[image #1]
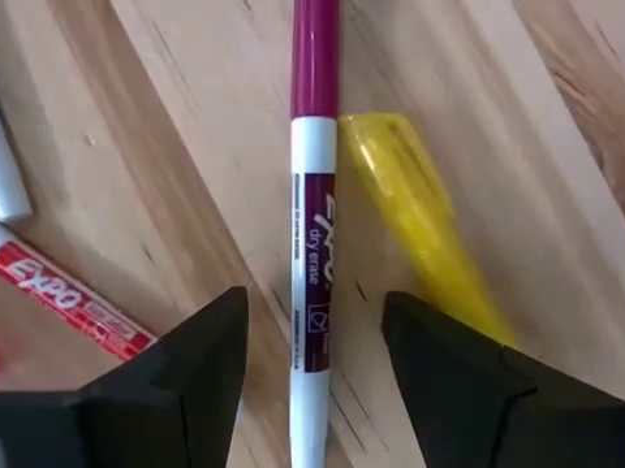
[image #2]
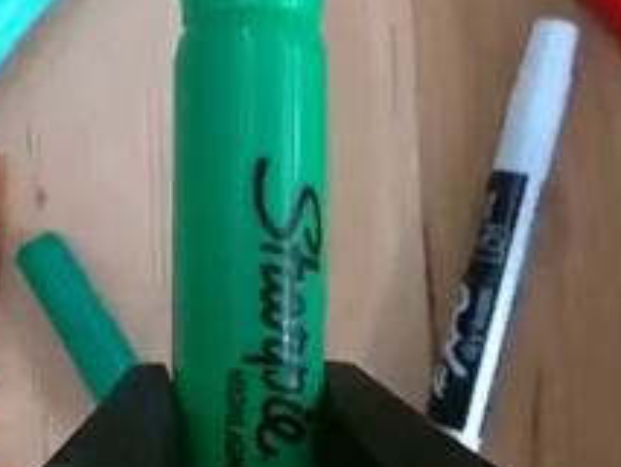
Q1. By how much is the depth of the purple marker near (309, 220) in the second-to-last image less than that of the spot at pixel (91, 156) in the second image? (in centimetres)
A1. 8.0cm

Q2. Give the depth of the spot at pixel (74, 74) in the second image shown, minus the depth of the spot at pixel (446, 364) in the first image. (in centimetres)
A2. 10.3cm

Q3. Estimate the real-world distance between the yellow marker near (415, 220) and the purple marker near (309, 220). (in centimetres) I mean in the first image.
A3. ~2.6cm

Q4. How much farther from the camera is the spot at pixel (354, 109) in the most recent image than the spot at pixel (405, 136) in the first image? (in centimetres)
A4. 8.2cm

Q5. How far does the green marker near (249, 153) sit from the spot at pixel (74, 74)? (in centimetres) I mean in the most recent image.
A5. ~9.8cm

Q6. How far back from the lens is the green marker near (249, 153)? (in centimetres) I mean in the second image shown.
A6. ~9.4cm

